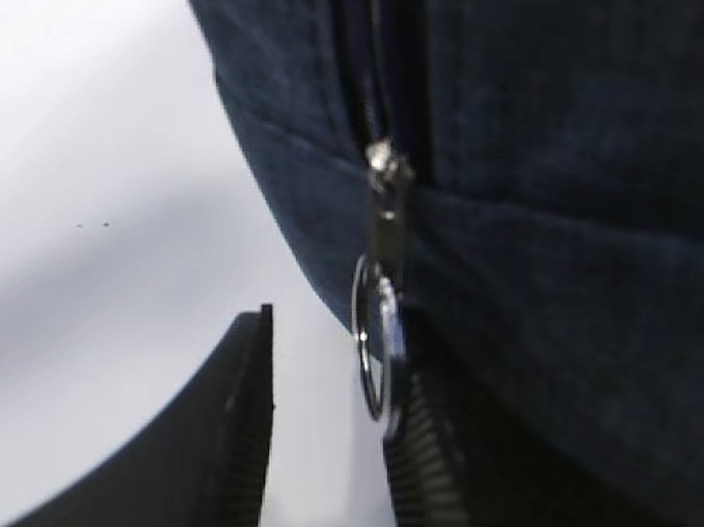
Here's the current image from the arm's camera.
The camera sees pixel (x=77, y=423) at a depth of 0.18 m.
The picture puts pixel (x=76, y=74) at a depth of 0.30 m.
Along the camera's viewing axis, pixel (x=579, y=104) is 0.06 m out.
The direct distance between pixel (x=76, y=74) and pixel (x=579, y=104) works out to 0.28 m.
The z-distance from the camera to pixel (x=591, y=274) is 0.08 m.
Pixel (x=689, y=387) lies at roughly 0.08 m from the camera.
